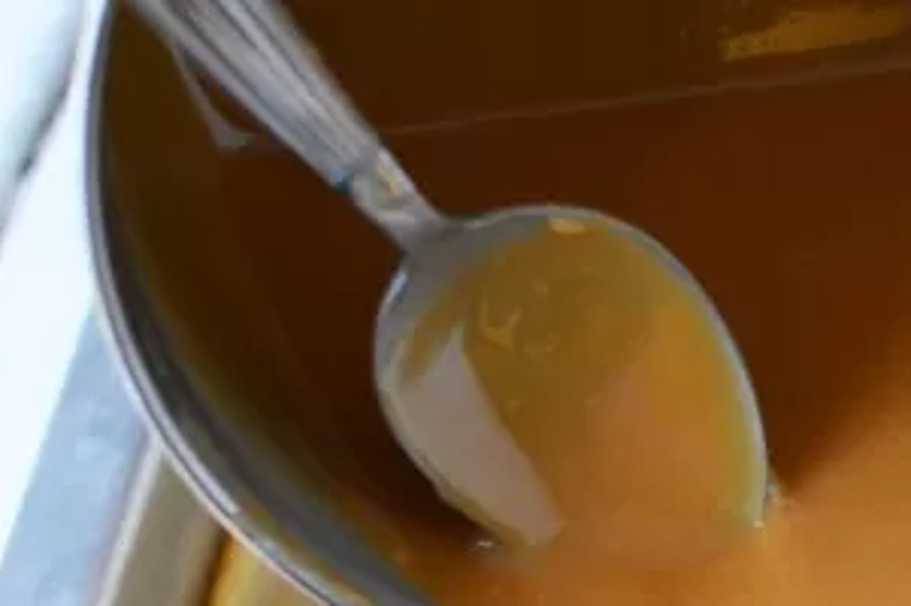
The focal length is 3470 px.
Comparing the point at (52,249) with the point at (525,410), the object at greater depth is the point at (52,249).
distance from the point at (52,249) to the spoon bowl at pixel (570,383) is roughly 6.2 in
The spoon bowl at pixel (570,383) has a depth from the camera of 17.0 in.
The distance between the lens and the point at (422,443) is 16.8 in.
